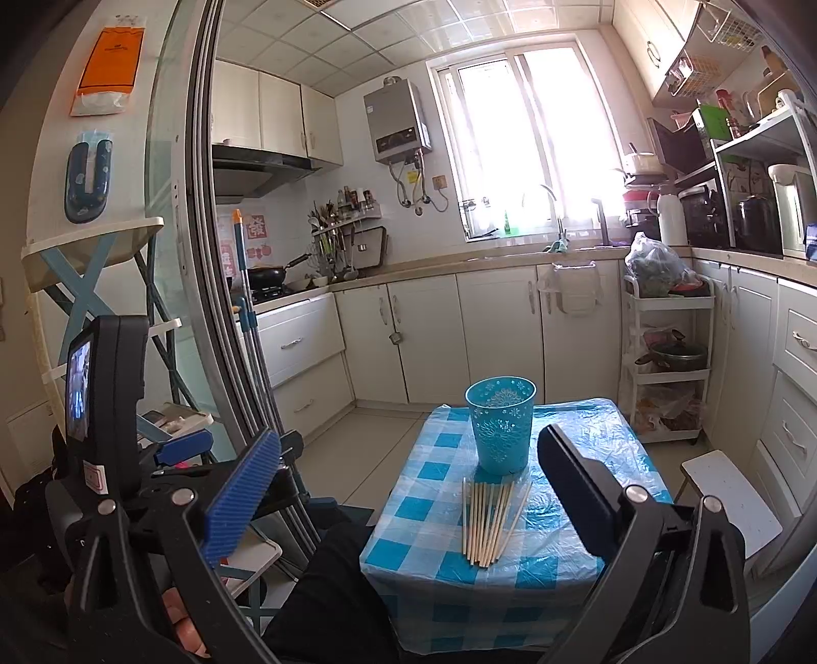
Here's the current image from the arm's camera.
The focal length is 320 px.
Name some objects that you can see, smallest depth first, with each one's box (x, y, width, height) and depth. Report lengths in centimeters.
blue plastic cup: [465, 376, 72, 100], 48.7 cm
gray plastic bag: [625, 232, 78, 65], 78.1 cm
black range hood: [212, 144, 106, 60], 133.8 cm
black frying pan: [248, 253, 63, 38], 157.0 cm
gray water heater: [364, 77, 67, 87], 161.5 cm

